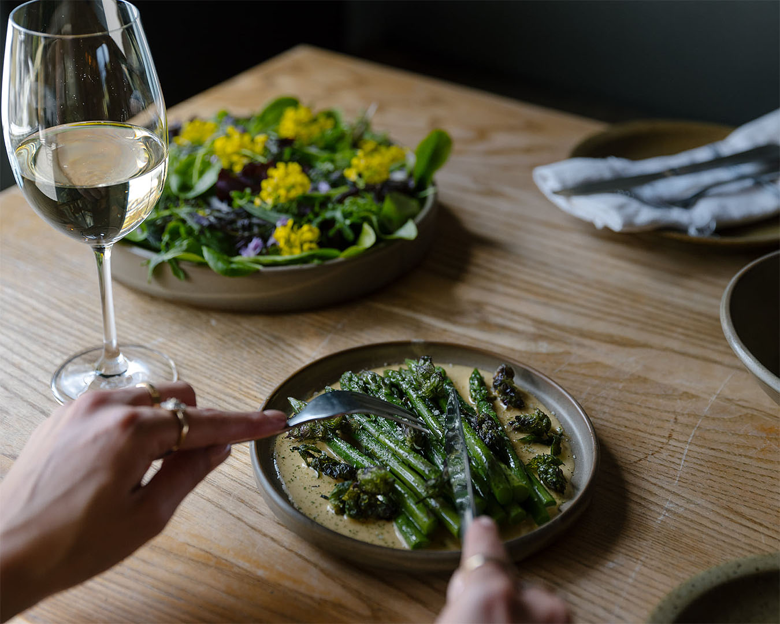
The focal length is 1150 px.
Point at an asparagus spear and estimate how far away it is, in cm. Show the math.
Location: (511, 454)
Endpoints: (472, 372), (547, 521)
Apparent size = sqrt((547 - 472)^2 + (521 - 372)^2) = 167 px
Actual size ≈ 9.7 cm
Distance from the camera = focal length * actual size / apparent size = 1150 * 9.7 / 167 = 66.8 cm
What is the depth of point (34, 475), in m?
0.583
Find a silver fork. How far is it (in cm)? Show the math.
Location: (354, 407)
Endpoints: (290, 418), (424, 424)
Apparent size = sqrt((424 - 290)^2 + (424 - 418)^2) = 134 px
Actual size ≈ 7.8 cm
Distance from the camera = focal length * actual size / apparent size = 1150 * 7.8 / 134 = 66.9 cm
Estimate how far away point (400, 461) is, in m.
0.680
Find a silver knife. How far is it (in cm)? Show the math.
Location: (458, 463)
Endpoints: (450, 390), (463, 538)
Apparent size = sqrt((463 - 450)^2 + (538 - 390)^2) = 149 px
Actual size ≈ 8.5 cm
Distance from the camera = focal length * actual size / apparent size = 1150 * 8.5 / 149 = 65.6 cm
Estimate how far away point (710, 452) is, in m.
0.734
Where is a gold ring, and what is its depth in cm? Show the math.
Location: (483, 561)
Endpoints: (461, 563), (514, 566)
Apparent size = sqrt((514 - 461)^2 + (566 - 563)^2) = 53 px
Actual size ≈ 2.5 cm
Distance from the camera = focal length * actual size / apparent size = 1150 * 2.5 / 53 = 54.2 cm
